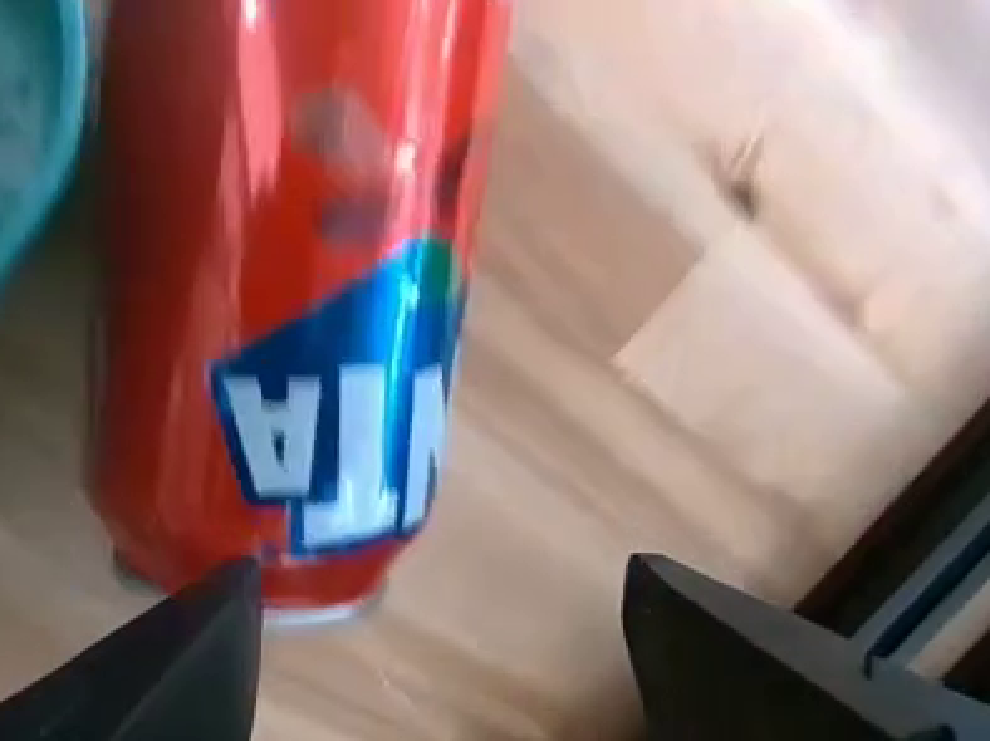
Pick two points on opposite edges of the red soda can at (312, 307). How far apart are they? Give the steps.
Actual size ~ 5.7 cm
Opposite edges: (107, 301), (463, 313)
Size in the image = sqrt((463 - 107)**2 + (313 - 301)**2) = 356 px
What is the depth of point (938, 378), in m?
0.207
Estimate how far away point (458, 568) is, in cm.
20.3
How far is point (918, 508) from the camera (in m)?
0.216
